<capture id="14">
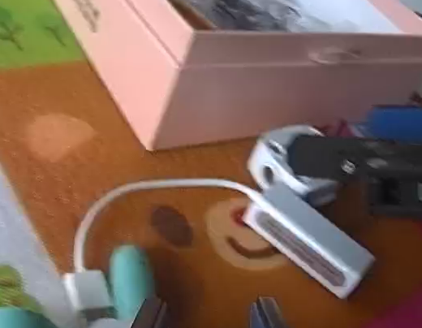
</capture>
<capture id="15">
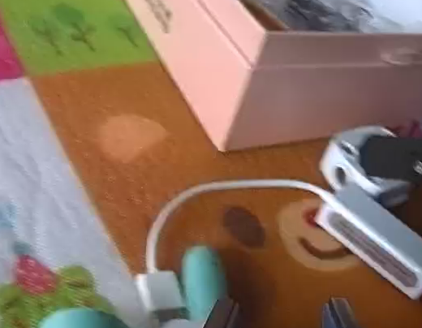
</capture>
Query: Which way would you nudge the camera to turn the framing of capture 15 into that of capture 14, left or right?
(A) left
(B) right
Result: (B) right
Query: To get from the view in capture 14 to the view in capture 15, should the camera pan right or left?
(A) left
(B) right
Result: (A) left
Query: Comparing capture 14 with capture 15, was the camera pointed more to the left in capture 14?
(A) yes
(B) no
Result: (B) no
